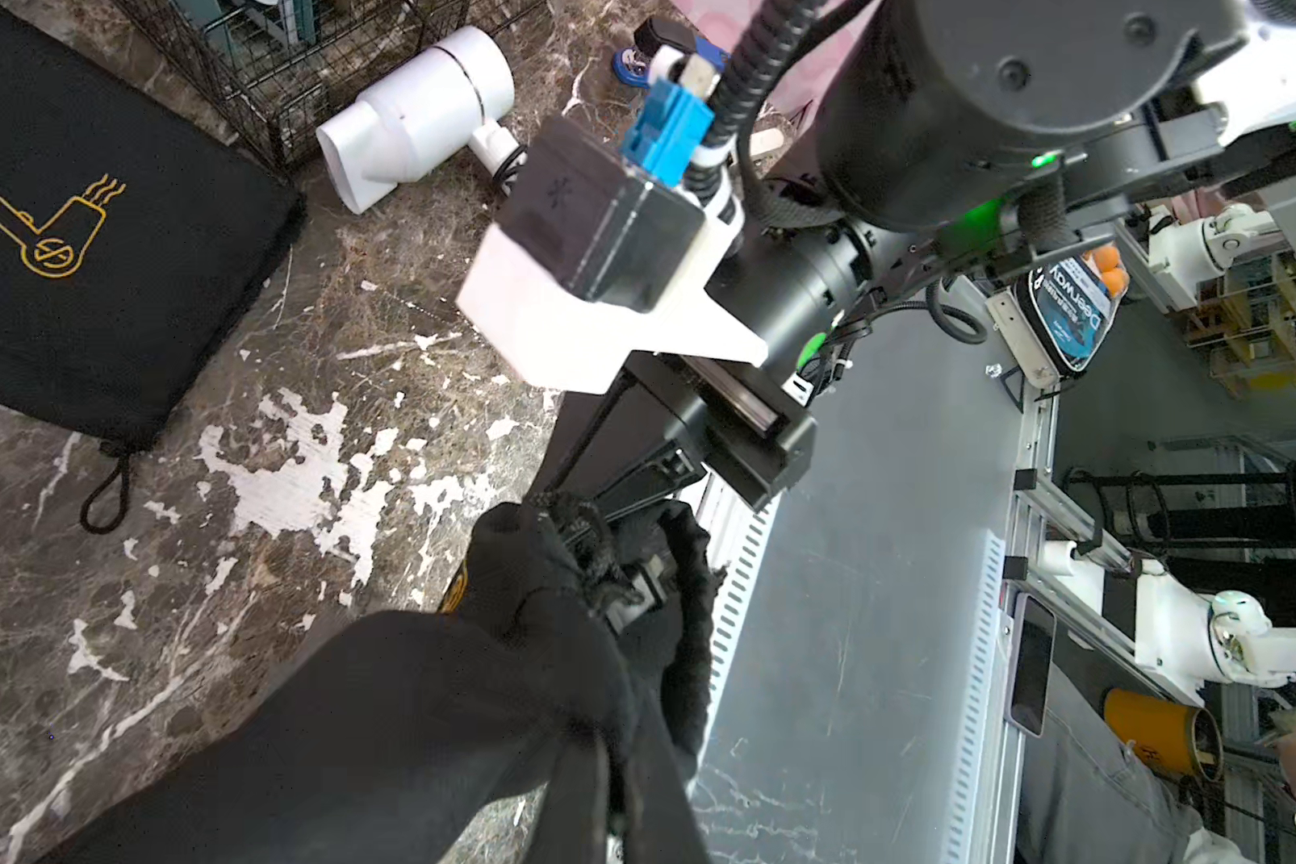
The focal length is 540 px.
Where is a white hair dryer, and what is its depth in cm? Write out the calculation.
Location: (435, 111)
Edges: (335, 187), (513, 78)
Apparent span = sqrt((513 - 335)^2 + (187 - 78)^2) = 209 px
Actual span: about 16.4 cm
Distance = focal length * actual span / apparent span = 540 * 16.4 / 209 = 42.4 cm
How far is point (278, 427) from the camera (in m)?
0.38
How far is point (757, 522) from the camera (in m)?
0.55
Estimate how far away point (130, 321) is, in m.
0.35
